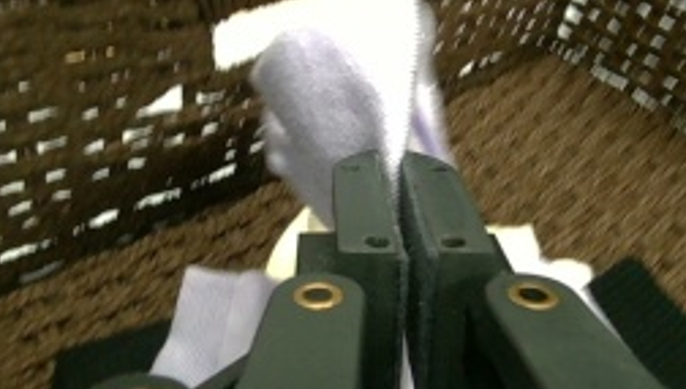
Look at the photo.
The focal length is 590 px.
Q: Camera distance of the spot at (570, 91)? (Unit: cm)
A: I'd say 33.1 cm.
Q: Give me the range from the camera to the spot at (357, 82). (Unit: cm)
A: Depth: 12.3 cm.
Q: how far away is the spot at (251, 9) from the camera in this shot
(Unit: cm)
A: Close to 20.5 cm.
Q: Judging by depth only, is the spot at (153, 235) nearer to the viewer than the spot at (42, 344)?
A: no
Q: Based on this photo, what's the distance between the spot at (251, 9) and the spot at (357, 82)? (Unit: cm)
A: Around 9.8 cm.
